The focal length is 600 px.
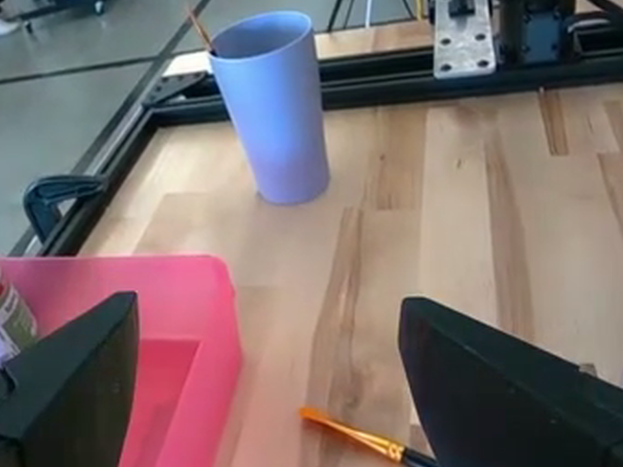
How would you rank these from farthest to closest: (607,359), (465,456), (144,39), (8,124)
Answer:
(144,39)
(8,124)
(607,359)
(465,456)

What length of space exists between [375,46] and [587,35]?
19.8cm

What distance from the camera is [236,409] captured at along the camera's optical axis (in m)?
0.339

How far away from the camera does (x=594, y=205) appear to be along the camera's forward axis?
41.7cm

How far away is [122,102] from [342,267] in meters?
2.531

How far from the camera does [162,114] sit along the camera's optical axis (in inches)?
23.93

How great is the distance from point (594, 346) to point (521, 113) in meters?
0.238

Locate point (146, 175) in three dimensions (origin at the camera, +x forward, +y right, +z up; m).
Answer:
(0.548, -0.158, 0.055)

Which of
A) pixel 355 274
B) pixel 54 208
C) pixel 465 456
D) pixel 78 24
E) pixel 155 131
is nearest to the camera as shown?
pixel 465 456

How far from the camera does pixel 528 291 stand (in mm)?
372

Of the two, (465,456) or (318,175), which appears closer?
(465,456)

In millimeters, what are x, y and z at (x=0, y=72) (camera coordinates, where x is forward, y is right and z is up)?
(3335, -1883, 979)

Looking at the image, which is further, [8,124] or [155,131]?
[8,124]

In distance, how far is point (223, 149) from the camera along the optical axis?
556 millimetres

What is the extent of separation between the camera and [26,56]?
346.7 cm

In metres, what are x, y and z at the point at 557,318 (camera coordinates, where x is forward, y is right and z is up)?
(0.354, 0.133, -0.047)

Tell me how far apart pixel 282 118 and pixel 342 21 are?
2627mm

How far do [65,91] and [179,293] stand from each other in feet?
9.690

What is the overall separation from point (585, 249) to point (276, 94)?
215 millimetres

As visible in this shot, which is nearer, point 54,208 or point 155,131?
point 54,208

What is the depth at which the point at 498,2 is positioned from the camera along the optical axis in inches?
19.65

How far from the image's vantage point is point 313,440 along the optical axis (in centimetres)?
31.7

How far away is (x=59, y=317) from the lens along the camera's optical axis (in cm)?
38.6
